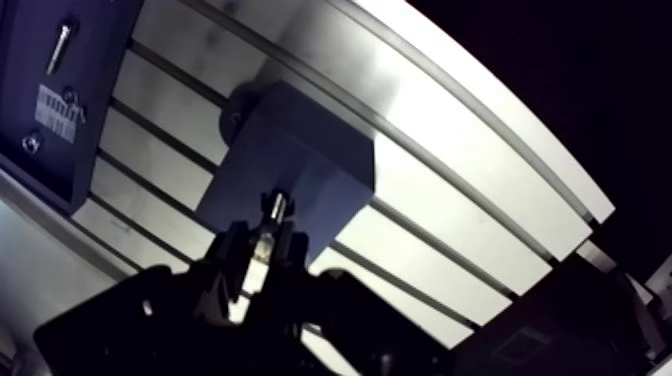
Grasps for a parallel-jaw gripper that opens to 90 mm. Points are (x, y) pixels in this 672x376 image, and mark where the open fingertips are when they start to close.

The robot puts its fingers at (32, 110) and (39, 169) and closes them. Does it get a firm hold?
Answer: No

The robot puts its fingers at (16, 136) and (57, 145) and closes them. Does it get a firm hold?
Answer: Yes

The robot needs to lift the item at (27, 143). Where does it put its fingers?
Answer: [[22, 133], [49, 148]]

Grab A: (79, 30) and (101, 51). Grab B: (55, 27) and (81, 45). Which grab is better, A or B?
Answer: B

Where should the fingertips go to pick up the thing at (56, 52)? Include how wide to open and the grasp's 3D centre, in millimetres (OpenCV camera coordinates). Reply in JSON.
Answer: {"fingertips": [[50, 36], [74, 58]], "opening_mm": 32, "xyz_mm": [-206, -116, 222]}

